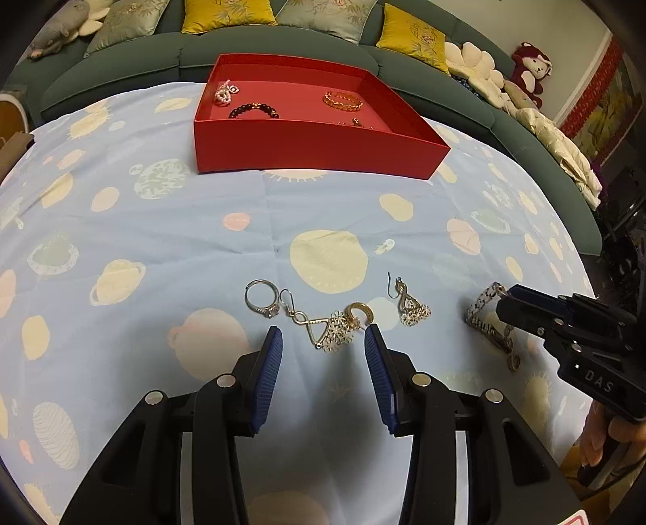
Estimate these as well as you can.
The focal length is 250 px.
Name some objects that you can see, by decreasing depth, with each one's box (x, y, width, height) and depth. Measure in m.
gold bracelet: [323, 92, 40, 19], 0.315 m
red box: [194, 54, 256, 126], 0.244 m
black beaded bracelet: [229, 103, 50, 15], 0.242 m
dangling flower earring: [388, 272, 43, 55], 0.164 m
gold ring: [344, 302, 30, 27], 0.150 m
silver ring: [244, 279, 36, 39], 0.140 m

